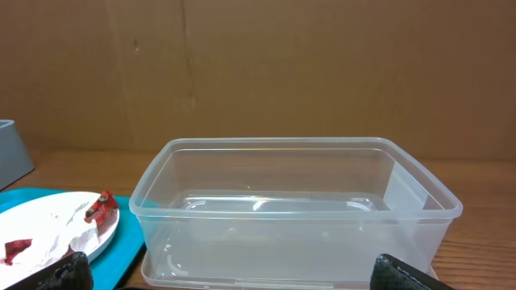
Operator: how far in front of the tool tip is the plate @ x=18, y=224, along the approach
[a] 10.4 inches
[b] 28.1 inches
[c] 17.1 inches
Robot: a
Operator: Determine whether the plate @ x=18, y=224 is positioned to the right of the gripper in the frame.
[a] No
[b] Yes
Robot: a
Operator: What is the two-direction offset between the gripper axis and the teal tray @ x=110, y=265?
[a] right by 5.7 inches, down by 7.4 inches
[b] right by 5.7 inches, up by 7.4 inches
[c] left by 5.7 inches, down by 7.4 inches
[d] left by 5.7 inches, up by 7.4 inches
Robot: c
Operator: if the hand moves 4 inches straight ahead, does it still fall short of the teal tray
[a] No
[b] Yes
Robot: b
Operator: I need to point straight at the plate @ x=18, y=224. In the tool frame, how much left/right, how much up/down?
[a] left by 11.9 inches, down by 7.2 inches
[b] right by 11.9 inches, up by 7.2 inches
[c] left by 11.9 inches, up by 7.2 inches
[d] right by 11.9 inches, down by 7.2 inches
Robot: a
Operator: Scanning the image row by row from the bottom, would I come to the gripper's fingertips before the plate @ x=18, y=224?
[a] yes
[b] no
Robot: a
